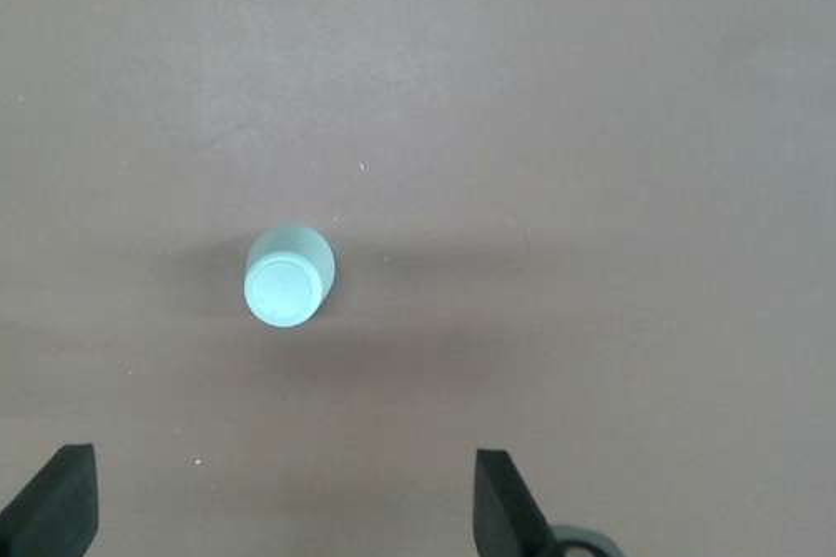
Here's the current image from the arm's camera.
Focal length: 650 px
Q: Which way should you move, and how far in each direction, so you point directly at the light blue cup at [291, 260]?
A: Left by 0.7 in, up by 0.1 in
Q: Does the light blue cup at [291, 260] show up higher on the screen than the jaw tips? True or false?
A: True
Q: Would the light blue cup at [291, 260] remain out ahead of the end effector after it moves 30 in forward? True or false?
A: False
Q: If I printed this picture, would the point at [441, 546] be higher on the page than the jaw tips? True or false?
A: False
